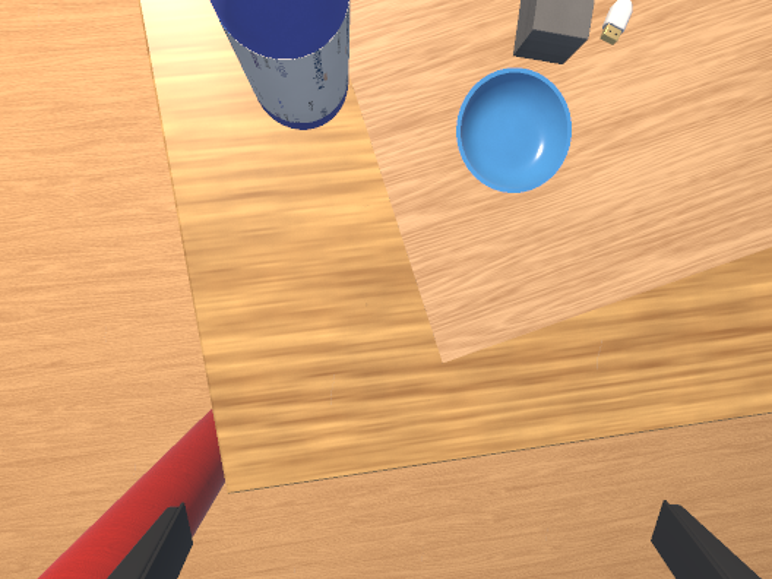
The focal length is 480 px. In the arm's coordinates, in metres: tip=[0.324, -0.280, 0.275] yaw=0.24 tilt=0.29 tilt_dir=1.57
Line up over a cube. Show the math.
Cube: at (551, 28)
Where the gripper would land: (367, 350)
Offset right in the picture ~ 0.114 m
Offset up in the picture ~ 0.209 m
Picture right, in the arm's axes = (cos(yaw), sin(yaw)) = (cos(0.24), sin(0.24)) = (0.971, 0.238)
Picture up, in the arm's axes = (-sin(yaw), cos(yaw)) = (-0.238, 0.971)
Move = offset right * picture right + offset up * picture up = 0.114 * (0.971, 0.238) + 0.209 * (-0.238, 0.971) = (0.061, 0.230) m
Target = tip + move = (0.324, -0.280) + (0.061, 0.230) = (0.385, -0.050) m
Distance to move = sqrt(0.061**2 + 0.230**2) = 0.238 m
Lined up already (within 0.02 m)? 0.238 >= 0.02, so no
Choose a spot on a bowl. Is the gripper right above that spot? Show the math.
Bowl: at (513, 130)
Where the gripper would land: (367, 350)
Offset right in the picture ~ 0.104 m
Offset up in the picture ~ 0.157 m
Picture right, in the arm's axes = (cos(yaw), sin(yaw)) = (cos(0.24), sin(0.24)) = (0.971, 0.238)
Picture up, in the arm's axes = (-sin(yaw), cos(yaw)) = (-0.238, 0.971)
Move = offset right * picture right + offset up * picture up = 0.104 * (0.971, 0.238) + 0.157 * (-0.238, 0.971) = (0.064, 0.177) m
Target = tip + move = (0.324, -0.280) + (0.064, 0.177) = (0.388, -0.103) m
Distance to move = sqrt(0.064**2 + 0.177**2) = 0.188 m
Lined up (within 0.02 m)? 0.188 >= 0.02, so no
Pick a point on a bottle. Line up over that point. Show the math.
Bottle: at (291, 54)
Where the gripper would land: (367, 350)
Offset right in the picture ~ -0.040 m
Offset up in the picture ~ 0.155 m
Picture right, in the arm's axes = (cos(yaw), sin(yaw)) = (cos(0.24), sin(0.24)) = (0.971, 0.238)
Picture up, in the arm's axes = (-sin(yaw), cos(yaw)) = (-0.238, 0.971)
Move = offset right * picture right + offset up * picture up = -0.040 * (0.971, 0.238) + 0.155 * (-0.238, 0.971) = (-0.076, 0.141) m
Target = tip + move = (0.324, -0.280) + (-0.076, 0.141) = (0.248, -0.139) m
Distance to move = sqrt((-0.076)**2 + 0.141**2) = 0.160 m
Lined up already (within 0.02 m)? 0.160 >= 0.02, so no
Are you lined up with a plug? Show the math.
Plug: at (616, 21)
Where the gripper would land: (367, 350)
Offset right in the picture ~ 0.170 m
Offset up in the picture ~ 0.229 m
Picture right, in the arm's axes = (cos(yaw), sin(yaw)) = (cos(0.24), sin(0.24)) = (0.971, 0.238)
Picture up, in the arm's axes = (-sin(yaw), cos(yaw)) = (-0.238, 0.971)
Move = offset right * picture right + offset up * picture up = 0.170 * (0.971, 0.238) + 0.229 * (-0.238, 0.971) = (0.111, 0.263) m
Target = tip + move = (0.324, -0.280) + (0.111, 0.263) = (0.435, -0.017) m
Distance to move = sqrt(0.111**2 + 0.263**2) = 0.285 m
Lined up (within 0.02 m)? 0.285 >= 0.02, so no
